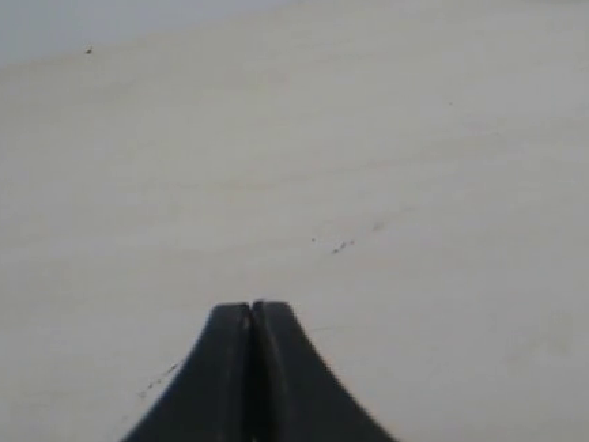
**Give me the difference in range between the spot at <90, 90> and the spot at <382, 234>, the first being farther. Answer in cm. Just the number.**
21.8

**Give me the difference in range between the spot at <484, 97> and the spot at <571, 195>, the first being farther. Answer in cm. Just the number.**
8.7

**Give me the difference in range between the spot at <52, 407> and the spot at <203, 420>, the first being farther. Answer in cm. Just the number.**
25.5

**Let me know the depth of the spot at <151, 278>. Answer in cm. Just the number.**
39.1

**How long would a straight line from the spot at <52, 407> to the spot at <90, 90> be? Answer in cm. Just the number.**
34.5

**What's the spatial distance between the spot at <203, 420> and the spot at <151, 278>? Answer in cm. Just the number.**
32.0

